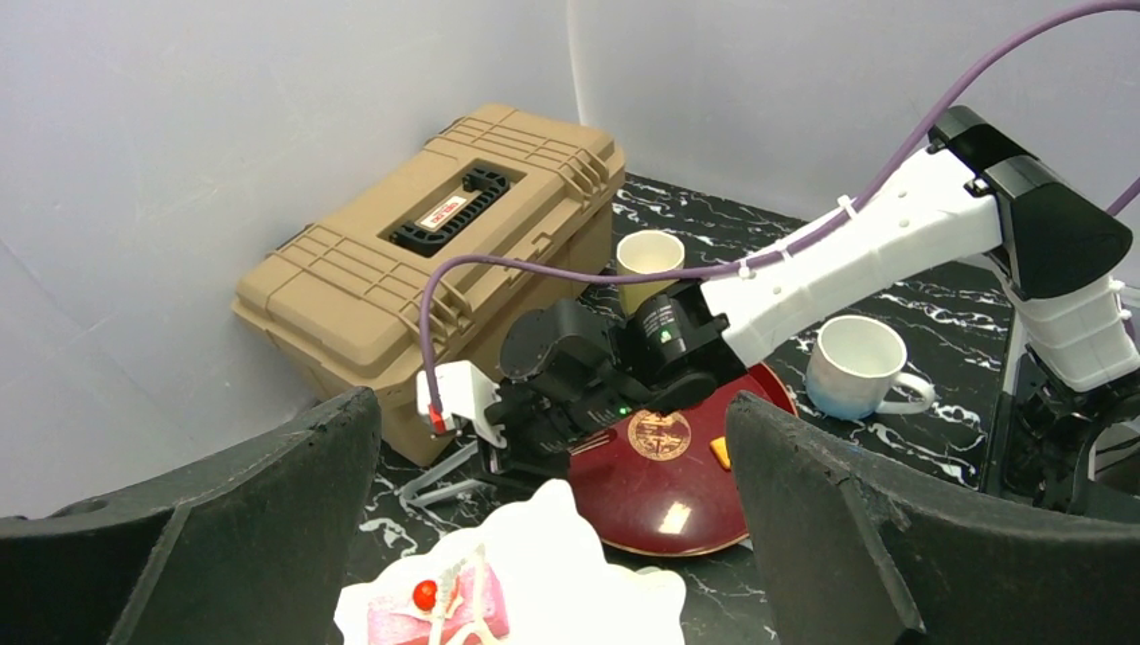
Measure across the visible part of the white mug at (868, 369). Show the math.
Actual size: about 10.6 cm
Edges: (862, 316), (873, 412)
Size in pixels = sqrt((873 - 862)^2 + (412 - 316)^2) = 97 px
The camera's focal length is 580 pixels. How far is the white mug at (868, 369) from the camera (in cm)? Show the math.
Depth = focal length * actual size / size in pixels = 580 * 10.6 / 97 = 63.4 cm
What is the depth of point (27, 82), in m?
0.448
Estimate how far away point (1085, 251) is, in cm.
34.8
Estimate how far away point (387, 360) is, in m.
0.522
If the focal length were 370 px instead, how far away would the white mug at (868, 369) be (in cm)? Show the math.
Depth = focal length * actual size / size in pixels = 370 * 10.6 / 97 = 40.4 cm
